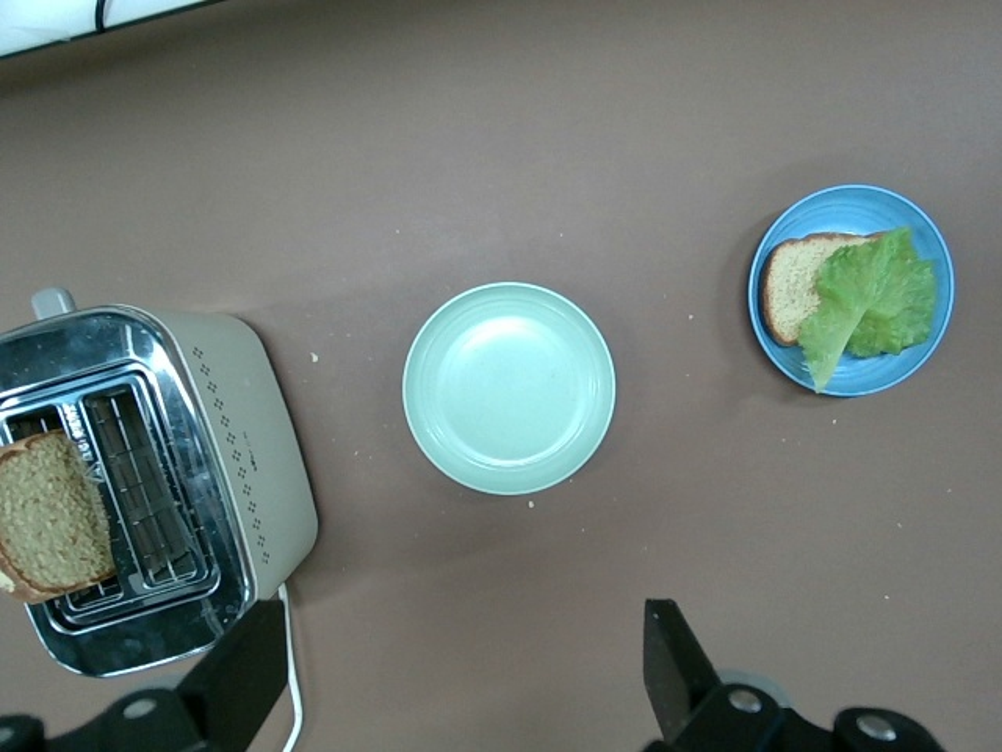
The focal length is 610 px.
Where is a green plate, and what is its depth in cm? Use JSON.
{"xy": [511, 389], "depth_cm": 58.5}
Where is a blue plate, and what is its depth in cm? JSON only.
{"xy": [896, 376], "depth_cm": 58.1}
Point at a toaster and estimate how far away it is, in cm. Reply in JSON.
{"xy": [235, 472], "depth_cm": 43.3}
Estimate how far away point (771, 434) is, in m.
0.602
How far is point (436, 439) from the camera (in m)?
0.579
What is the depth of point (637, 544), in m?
0.606
